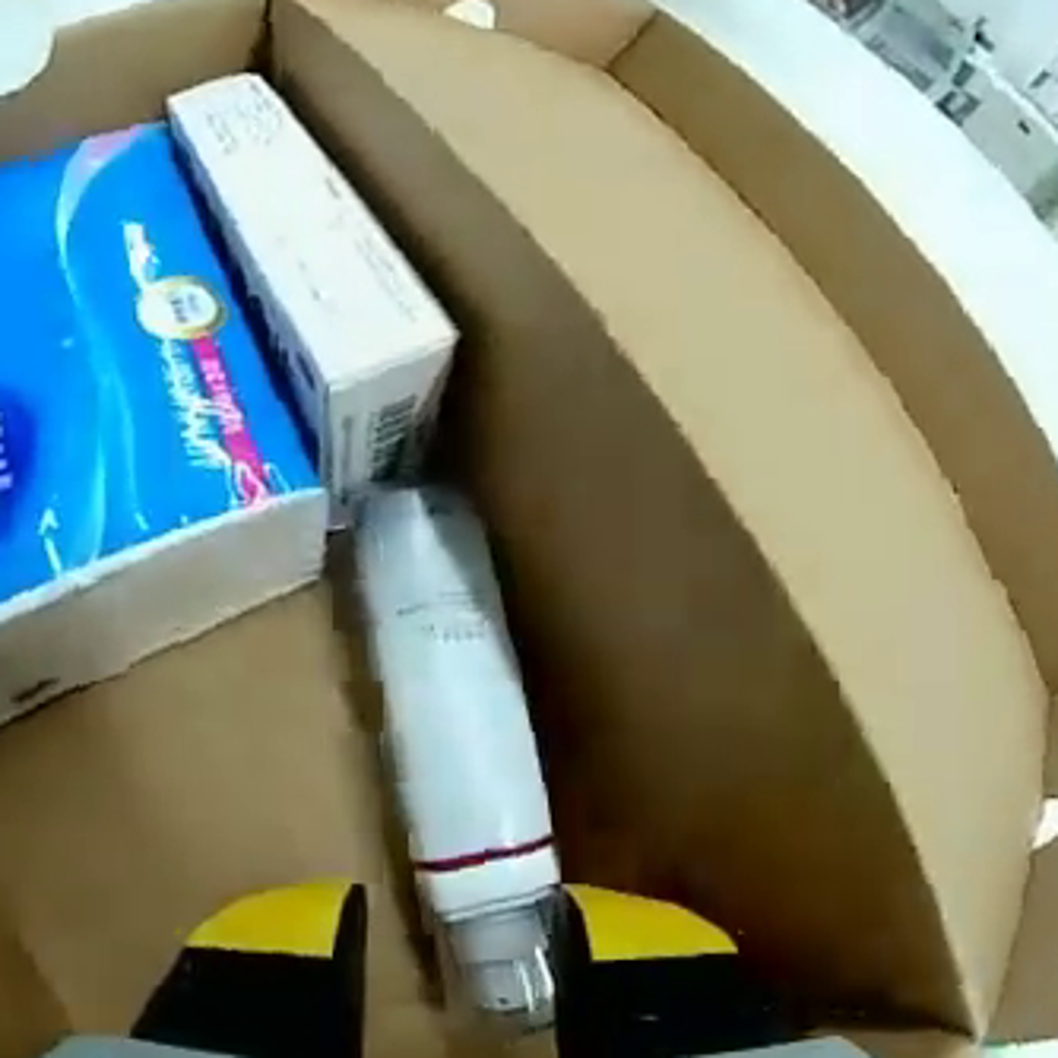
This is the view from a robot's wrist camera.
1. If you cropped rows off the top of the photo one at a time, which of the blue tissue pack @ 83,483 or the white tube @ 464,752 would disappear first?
the blue tissue pack
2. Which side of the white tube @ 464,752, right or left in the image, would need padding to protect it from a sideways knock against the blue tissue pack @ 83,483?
left
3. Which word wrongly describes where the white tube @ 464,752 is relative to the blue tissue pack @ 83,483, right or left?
left
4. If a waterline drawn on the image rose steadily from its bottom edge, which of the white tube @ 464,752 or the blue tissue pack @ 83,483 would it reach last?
the blue tissue pack
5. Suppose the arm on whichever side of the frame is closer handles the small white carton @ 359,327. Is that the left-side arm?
yes
